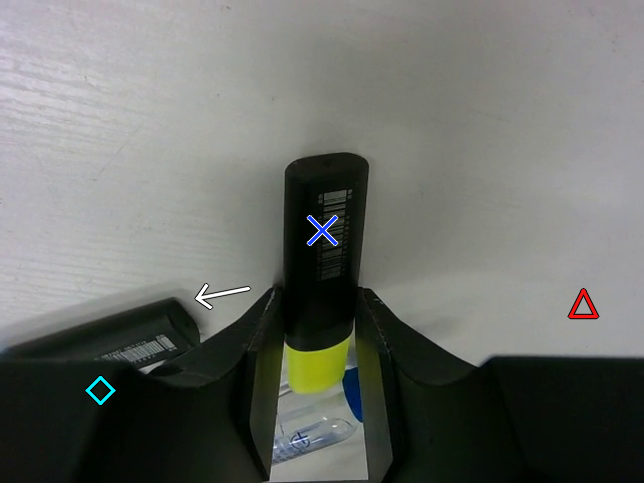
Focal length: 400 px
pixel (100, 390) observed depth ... 0.032 m
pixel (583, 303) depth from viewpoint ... 0.178 m
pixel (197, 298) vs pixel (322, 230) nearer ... pixel (322, 230)
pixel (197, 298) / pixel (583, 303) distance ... 0.168 m
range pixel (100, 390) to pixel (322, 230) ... 0.085 m
